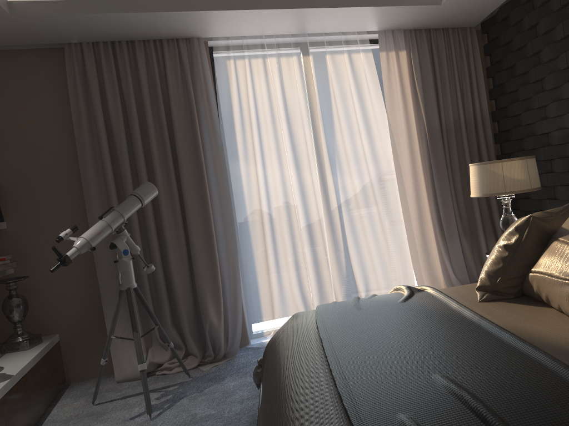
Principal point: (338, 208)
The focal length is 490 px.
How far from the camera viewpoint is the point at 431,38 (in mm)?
4397

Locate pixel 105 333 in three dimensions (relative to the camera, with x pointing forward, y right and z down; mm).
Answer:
(3732, -1776, 956)

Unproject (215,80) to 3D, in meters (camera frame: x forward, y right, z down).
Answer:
(3.89, -0.97, -1.02)

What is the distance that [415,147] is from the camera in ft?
14.1

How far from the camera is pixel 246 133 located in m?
3.93

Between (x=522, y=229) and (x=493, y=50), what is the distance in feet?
9.04

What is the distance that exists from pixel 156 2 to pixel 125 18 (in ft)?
0.79

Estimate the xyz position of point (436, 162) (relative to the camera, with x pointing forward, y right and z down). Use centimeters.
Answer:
(439, 88, -41)

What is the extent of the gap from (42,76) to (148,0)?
1090mm

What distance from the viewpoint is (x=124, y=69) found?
366 centimetres

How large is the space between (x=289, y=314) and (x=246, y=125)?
5.22ft

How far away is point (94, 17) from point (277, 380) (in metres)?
2.70

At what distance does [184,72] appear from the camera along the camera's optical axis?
3782 mm

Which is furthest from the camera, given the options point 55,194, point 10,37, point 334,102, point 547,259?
point 334,102

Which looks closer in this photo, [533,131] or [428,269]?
[533,131]

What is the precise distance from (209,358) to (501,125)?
3.09 meters

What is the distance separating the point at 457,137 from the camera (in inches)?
178

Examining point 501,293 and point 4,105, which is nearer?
point 501,293

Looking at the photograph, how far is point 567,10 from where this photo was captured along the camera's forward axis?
10.6 feet

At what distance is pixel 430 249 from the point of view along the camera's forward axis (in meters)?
4.31

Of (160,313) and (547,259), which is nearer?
(547,259)

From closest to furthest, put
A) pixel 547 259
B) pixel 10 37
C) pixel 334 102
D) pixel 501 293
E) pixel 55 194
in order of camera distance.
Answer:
pixel 547 259 → pixel 501 293 → pixel 10 37 → pixel 55 194 → pixel 334 102

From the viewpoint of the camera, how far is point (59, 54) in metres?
3.64
